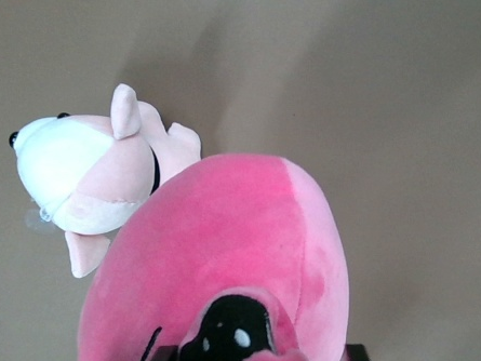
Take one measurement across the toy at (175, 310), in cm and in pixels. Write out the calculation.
Actual size: about 11.6 cm
Edge pixels: (83, 310), (347, 310)
Size in the image = 347 - 83 = 264 px
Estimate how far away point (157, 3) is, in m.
0.44
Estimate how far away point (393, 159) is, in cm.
50.3
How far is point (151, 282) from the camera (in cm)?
16.9
